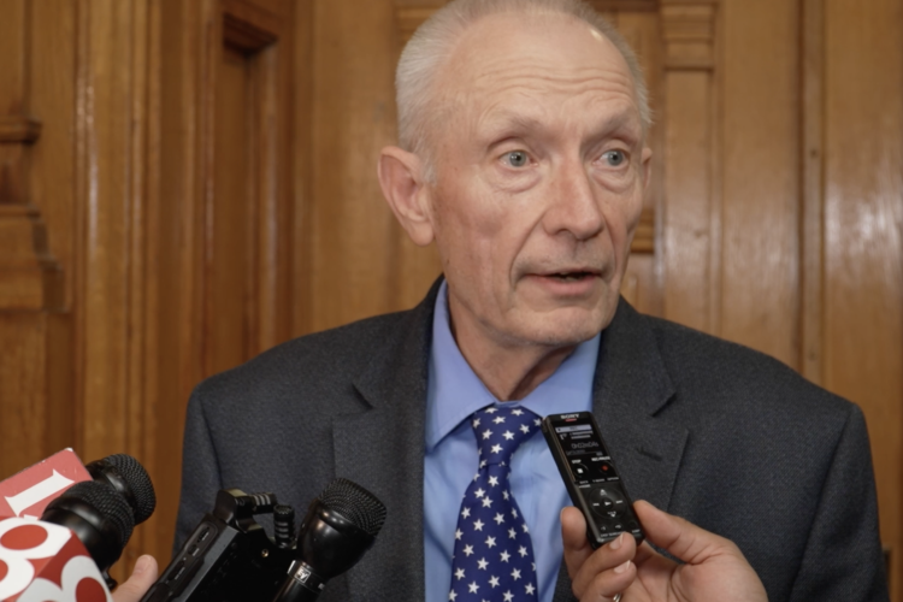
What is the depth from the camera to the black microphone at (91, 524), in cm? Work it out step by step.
Opposite edges: (43, 512), (115, 584)
True span across the view ≈ 5.1 cm
Span in the image = sqrt((115 - 43)^2 + (584 - 512)^2) = 102 px
Focal length ≈ 2260 px
Distance from the camera = focal length * true span / span in the image = 2260 * 5.1 / 102 = 113.0 cm
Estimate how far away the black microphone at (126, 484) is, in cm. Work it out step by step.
Opposite edges: (94, 461), (147, 519)
True span across the view ≈ 4.1 cm
Span in the image = sqrt((147 - 94)^2 + (519 - 461)^2) = 79 px
Distance from the camera = focal length * true span / span in the image = 2260 * 4.1 / 79 = 117.3 cm
